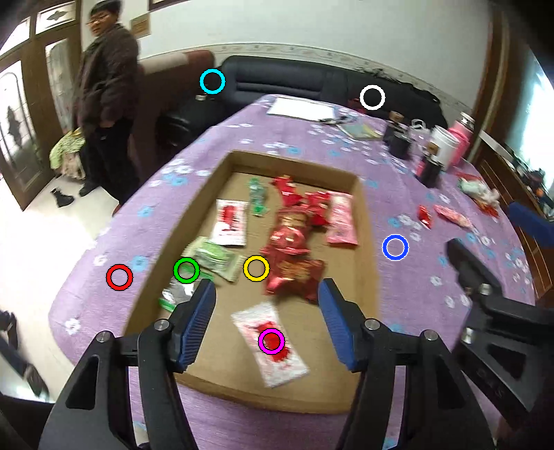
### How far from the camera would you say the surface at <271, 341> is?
15.6cm

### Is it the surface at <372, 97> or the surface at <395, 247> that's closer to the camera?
the surface at <395, 247>

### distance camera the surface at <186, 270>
20.1cm

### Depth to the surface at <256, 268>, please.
21.6cm

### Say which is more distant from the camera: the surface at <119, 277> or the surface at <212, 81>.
the surface at <212, 81>

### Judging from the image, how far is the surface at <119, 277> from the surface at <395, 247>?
33.9cm

